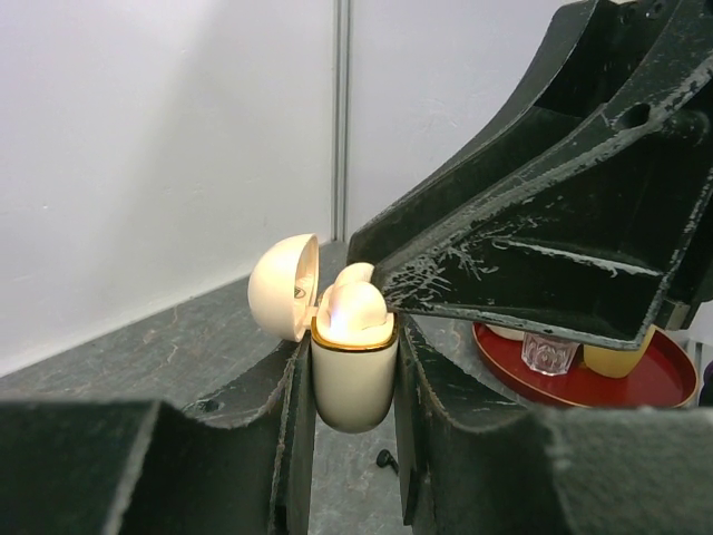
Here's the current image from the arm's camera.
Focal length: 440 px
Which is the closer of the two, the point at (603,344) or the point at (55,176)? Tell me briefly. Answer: The point at (603,344) is closer.
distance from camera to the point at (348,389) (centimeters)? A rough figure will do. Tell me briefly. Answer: Somewhere near 10 centimeters.
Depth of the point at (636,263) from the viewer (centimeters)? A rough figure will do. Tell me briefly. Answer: 13 centimeters from the camera.
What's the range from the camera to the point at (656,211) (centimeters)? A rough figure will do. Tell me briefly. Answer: It's about 12 centimeters away.
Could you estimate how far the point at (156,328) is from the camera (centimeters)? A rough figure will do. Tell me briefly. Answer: 67 centimeters.
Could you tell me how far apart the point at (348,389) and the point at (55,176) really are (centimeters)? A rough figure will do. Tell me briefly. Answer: It's about 64 centimeters.
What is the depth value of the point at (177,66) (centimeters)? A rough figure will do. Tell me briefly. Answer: The depth is 66 centimeters.
